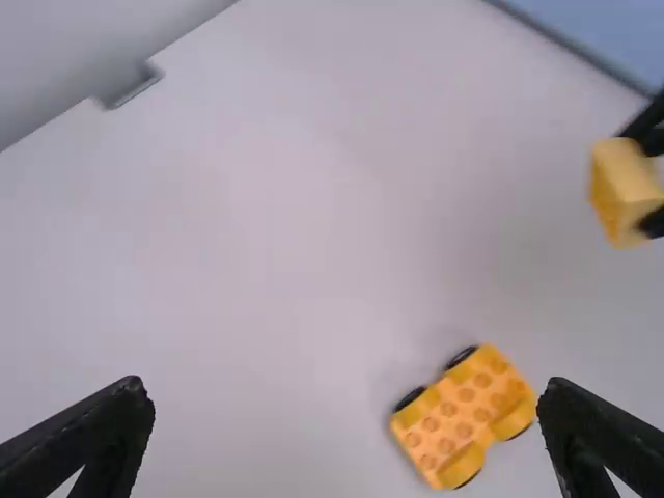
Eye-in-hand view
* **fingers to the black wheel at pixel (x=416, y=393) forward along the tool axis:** 139 mm
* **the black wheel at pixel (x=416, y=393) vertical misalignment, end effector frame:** 139 mm down
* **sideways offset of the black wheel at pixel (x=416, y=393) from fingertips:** 52 mm to the right
